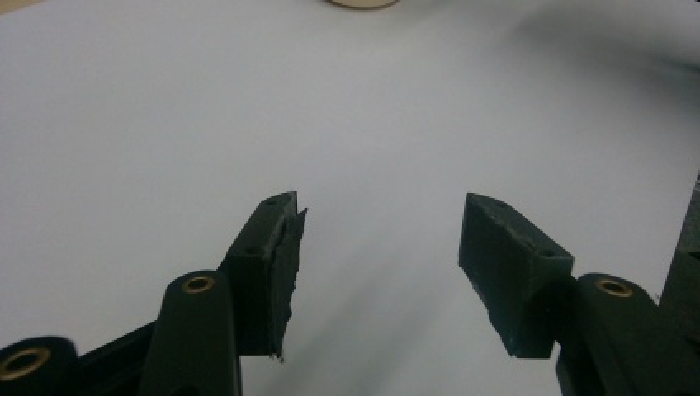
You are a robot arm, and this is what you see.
am i right that point column 392, row 93 is further from camera than point column 595, row 37
Answer yes or no.
No.
Looking from the camera, how much further away is point column 89, row 81 than point column 347, row 225 (inches)? Tell me briefly.
Around 2.0 in, I think.
Point column 230, row 96 and point column 553, row 45: which one is nearer to the camera? Tell me briefly.
Point column 230, row 96 is closer to the camera.
Depth reading at point column 636, row 37 (inches)? Tell me briefly.
14.0 in from the camera.
how far apart point column 89, row 81 and point column 347, row 225
Answer in inches. Tell me briefly.
Just about 8.7 in.
Judging from the image, how far is point column 595, row 37 from point column 230, row 96 (inches)? Tell me briefly.
Just about 13.8 in.
